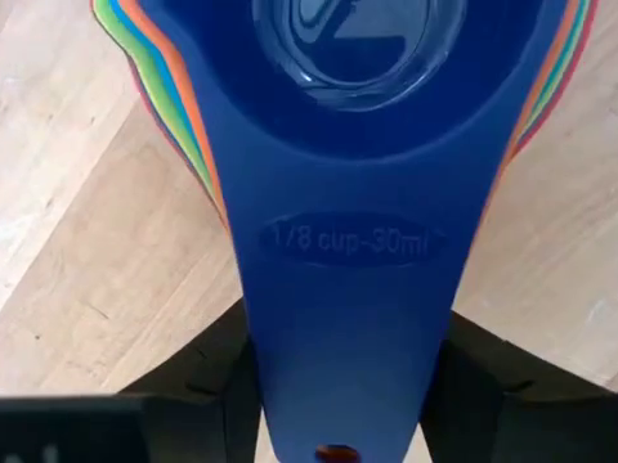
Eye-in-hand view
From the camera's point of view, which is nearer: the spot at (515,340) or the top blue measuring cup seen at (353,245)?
The top blue measuring cup seen at (353,245).
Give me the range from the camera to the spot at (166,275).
5.8 inches.
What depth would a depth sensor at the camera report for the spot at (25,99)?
5.3 inches.
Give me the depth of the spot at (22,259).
5.8 inches.
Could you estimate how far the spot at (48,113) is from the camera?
5.3 inches.
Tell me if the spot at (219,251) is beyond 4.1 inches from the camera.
Yes.
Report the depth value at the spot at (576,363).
5.8 inches.
